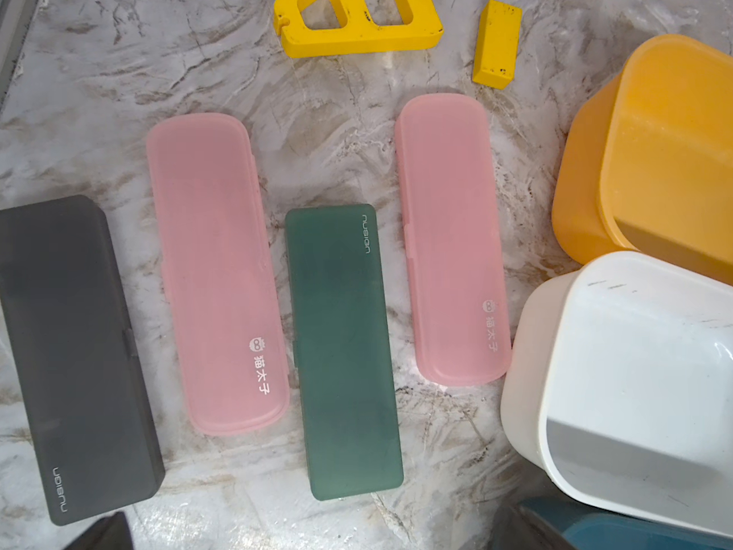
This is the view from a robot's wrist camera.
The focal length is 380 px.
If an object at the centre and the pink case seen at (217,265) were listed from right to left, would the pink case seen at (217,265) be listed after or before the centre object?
After
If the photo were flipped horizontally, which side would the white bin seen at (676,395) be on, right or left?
Left
